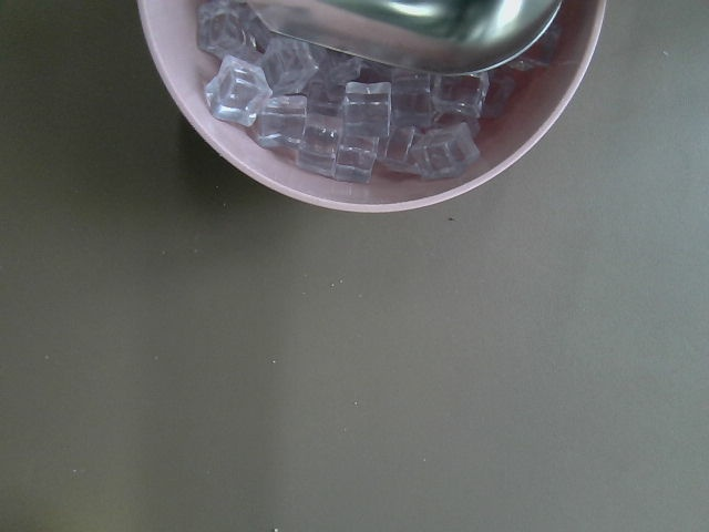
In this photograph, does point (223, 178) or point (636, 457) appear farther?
point (636, 457)

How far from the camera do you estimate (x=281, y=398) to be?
335 mm

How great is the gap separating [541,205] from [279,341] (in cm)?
18.8

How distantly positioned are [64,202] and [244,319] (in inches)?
5.25

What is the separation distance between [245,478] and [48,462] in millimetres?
131

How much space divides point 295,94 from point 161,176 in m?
0.113

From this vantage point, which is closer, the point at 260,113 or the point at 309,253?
the point at 260,113

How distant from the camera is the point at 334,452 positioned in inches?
13.35

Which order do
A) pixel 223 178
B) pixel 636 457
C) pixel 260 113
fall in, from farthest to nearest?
pixel 636 457
pixel 223 178
pixel 260 113

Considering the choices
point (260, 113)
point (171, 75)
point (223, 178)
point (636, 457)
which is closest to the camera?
point (171, 75)

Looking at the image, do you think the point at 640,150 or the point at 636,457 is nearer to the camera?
the point at 640,150

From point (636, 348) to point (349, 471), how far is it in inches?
8.06

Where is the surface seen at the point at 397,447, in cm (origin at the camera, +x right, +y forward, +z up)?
(2.7, 33.9, -12.1)

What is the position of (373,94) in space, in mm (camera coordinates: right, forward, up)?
(9, 258, 86)

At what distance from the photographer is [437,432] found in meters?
0.338

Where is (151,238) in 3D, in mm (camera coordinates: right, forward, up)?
(-129, 323, 16)

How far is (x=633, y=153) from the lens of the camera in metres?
0.320

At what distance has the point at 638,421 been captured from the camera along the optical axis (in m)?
0.339

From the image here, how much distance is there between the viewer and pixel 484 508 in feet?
1.130

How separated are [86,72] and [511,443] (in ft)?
1.173

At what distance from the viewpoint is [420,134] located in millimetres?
258

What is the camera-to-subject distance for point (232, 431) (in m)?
0.337

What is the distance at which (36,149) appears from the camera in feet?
1.037
